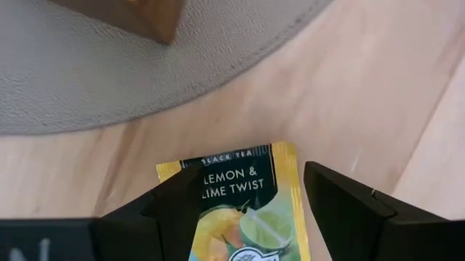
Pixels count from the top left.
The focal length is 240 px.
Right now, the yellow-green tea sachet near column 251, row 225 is 1 inch from the gripper tips.
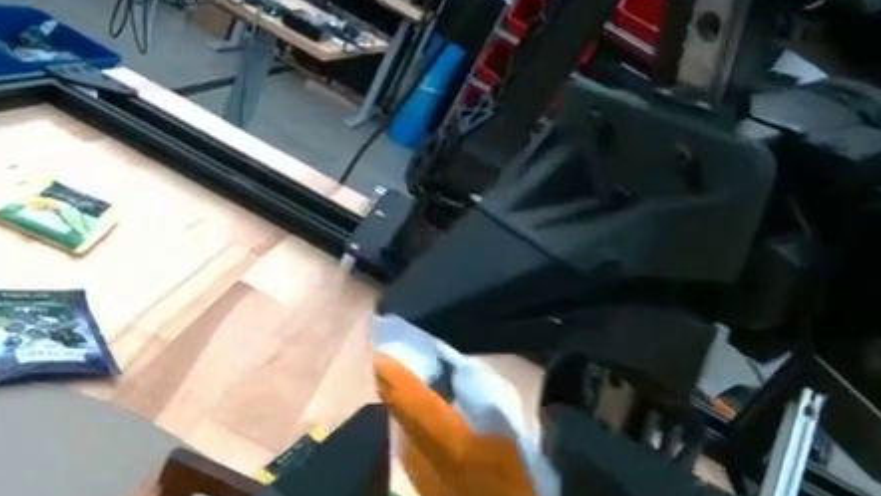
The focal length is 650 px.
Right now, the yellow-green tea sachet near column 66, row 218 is 17 inches from the gripper tips.
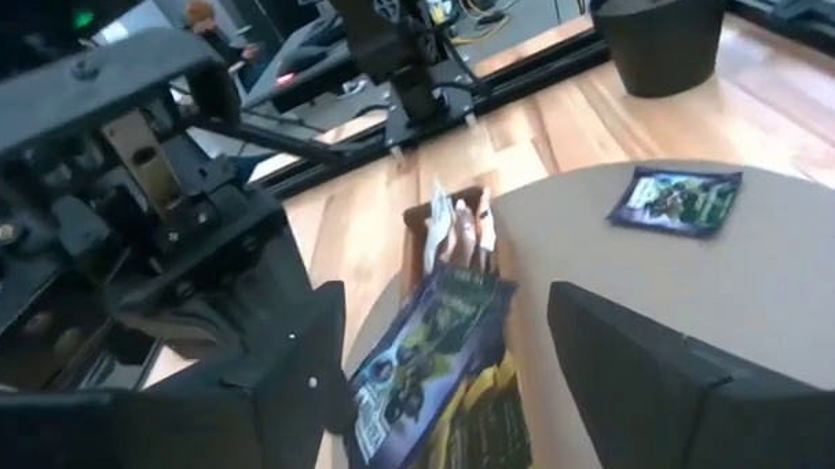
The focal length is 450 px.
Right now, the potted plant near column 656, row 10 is 15 inches from the gripper tips.
